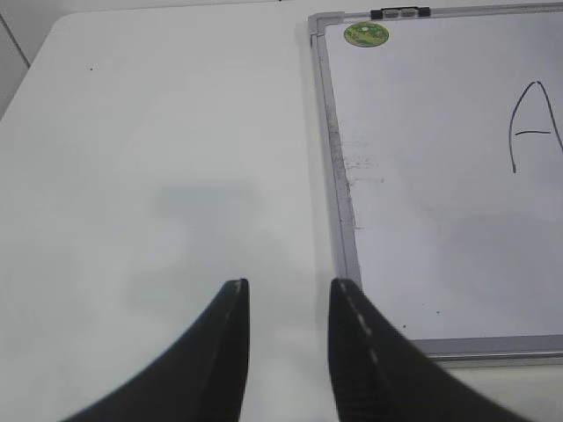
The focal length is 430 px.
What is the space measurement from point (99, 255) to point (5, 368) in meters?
0.102

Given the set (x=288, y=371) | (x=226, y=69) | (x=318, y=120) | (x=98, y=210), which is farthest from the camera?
(x=226, y=69)

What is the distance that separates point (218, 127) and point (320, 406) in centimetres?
28.9

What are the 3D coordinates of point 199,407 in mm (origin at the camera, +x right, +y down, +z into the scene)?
(-12, 31, 64)

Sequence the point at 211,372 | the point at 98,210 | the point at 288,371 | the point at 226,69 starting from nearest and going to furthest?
the point at 211,372 → the point at 288,371 → the point at 98,210 → the point at 226,69

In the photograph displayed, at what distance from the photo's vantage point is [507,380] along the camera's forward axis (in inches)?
11.72

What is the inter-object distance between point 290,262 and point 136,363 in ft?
0.446

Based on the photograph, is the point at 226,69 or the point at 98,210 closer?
the point at 98,210

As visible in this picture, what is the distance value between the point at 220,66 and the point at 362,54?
0.171m

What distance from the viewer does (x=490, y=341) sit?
1.012 feet

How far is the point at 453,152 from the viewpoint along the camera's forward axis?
41.3 cm

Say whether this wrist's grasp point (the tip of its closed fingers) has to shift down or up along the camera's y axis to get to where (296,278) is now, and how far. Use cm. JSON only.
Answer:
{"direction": "down", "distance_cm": 3.0}

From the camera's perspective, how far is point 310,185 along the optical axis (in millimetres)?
405

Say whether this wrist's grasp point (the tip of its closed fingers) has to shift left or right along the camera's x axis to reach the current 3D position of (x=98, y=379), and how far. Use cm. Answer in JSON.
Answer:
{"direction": "left", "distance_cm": 13.0}

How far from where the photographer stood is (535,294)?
32.6cm

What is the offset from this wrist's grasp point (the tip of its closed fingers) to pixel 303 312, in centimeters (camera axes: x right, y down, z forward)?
(1.4, 5.3, 20.9)

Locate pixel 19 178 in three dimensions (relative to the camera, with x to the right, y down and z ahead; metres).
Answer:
(-0.255, -0.018, 0.426)

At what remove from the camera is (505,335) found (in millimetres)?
310

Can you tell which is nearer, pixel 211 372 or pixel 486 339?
pixel 211 372

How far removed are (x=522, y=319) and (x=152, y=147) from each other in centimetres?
36.1

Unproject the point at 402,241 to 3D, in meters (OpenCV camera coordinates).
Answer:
(0.100, 0.037, 0.358)

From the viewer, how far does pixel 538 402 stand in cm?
28.9

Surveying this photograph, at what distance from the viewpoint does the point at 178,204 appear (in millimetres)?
398

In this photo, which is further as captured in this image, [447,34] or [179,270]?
[447,34]

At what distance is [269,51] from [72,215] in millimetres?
302

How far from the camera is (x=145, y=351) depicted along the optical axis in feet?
1.039

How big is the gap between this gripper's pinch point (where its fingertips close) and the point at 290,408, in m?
0.199
